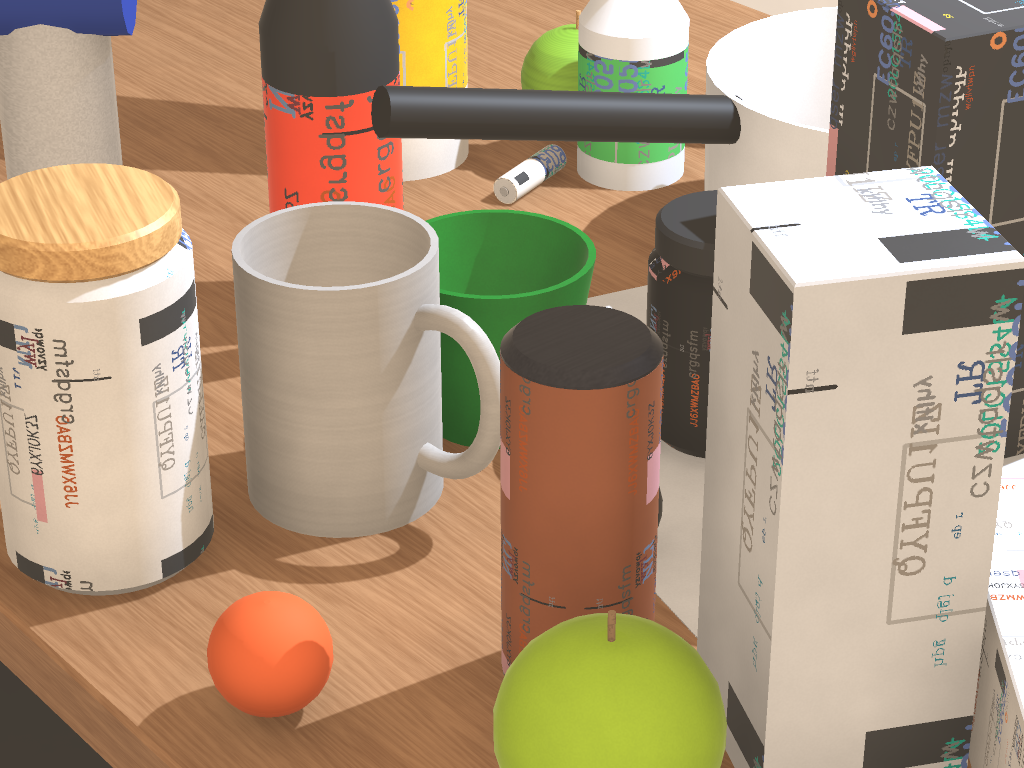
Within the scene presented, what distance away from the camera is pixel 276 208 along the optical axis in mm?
1010

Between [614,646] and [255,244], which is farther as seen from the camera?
[255,244]

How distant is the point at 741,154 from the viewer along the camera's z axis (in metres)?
1.024

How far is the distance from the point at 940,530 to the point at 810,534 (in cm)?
4.2

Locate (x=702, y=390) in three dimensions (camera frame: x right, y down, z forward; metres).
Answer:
(0.076, 0.003, 0.910)

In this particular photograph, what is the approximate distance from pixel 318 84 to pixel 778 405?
36.5 centimetres

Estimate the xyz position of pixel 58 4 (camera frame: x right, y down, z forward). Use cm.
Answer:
(-17.2, -14.4, 86.9)

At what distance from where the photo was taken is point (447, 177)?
3.871 ft

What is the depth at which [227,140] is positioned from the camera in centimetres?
122.3

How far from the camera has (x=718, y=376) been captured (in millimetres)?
723

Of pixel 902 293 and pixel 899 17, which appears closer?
pixel 902 293

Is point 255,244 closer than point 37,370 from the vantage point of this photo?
No

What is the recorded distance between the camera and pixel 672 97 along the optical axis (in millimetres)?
1007

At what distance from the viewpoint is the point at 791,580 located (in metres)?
0.691

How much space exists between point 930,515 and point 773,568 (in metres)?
0.050

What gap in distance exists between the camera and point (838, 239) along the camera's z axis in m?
0.667

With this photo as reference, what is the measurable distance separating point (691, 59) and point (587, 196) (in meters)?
0.203
